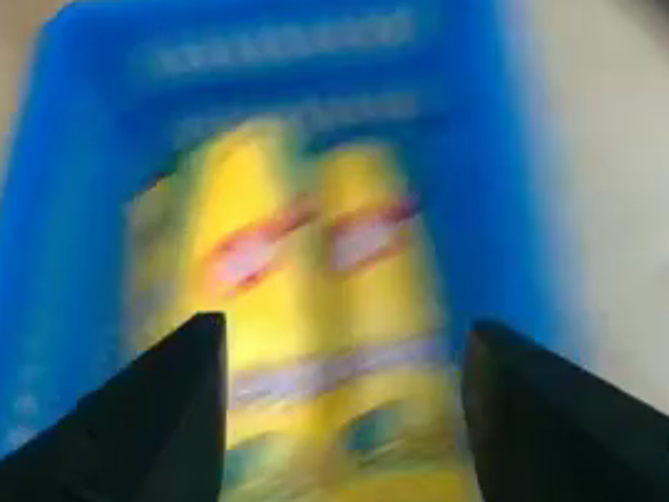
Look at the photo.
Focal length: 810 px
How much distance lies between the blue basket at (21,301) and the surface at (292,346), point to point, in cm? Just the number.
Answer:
6.4
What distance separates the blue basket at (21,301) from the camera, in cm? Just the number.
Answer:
18.0
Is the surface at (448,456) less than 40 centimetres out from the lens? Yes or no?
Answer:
yes
